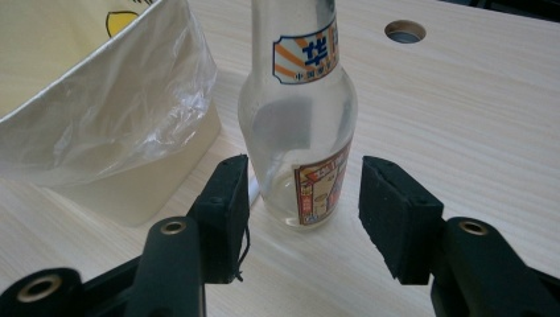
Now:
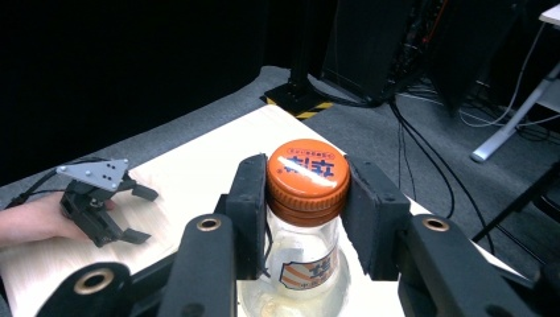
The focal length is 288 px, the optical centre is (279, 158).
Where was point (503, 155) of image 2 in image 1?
out of view
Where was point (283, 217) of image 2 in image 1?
moved
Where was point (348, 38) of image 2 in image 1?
out of view
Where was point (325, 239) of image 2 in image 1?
moved
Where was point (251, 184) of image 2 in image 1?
on the gripper
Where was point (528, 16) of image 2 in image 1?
out of view
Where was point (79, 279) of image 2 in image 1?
on the gripper
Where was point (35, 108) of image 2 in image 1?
out of view
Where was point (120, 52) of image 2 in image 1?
out of view
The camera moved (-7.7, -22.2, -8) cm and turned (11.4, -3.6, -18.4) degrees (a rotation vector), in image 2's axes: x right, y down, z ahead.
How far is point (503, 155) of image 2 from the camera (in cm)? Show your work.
Match in image 1: out of view, so can't triangulate
Depth by eye: about 160.6 cm
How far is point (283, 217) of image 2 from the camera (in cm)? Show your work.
Match in image 1: it moved, so can't triangulate
Depth by eye: about 9.2 cm
